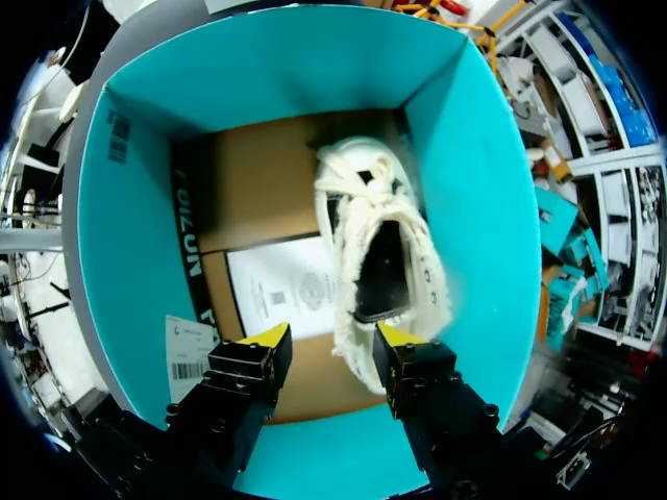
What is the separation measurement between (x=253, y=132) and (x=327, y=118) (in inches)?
3.41

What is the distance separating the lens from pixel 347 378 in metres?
0.240

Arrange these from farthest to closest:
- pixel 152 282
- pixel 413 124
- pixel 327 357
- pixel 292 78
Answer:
pixel 327 357 > pixel 413 124 > pixel 292 78 > pixel 152 282

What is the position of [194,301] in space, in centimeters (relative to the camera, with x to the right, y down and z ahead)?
(-13.7, 5.5, 18.3)

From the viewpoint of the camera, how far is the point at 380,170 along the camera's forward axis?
0.164 m

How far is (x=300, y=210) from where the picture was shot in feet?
0.748

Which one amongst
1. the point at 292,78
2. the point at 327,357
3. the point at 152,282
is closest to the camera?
the point at 152,282

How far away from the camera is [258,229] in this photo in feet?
0.732

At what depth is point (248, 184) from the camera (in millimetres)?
219

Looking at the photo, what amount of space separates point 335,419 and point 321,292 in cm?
18.5

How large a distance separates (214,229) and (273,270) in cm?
8.0

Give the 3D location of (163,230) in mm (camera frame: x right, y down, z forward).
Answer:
(-151, -14, 154)

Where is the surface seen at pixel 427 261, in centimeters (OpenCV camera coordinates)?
(6.9, 1.2, 15.0)

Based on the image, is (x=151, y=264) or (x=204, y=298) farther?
(x=204, y=298)

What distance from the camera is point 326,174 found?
18.6 cm

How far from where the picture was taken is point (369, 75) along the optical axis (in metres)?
0.158

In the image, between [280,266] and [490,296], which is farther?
[280,266]

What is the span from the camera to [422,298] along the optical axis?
0.159m

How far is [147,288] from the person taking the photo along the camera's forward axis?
12.2 centimetres

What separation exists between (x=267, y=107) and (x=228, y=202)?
0.110 m

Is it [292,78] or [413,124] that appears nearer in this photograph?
[292,78]

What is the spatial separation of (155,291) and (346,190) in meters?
0.174

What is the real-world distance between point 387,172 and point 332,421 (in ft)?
0.991
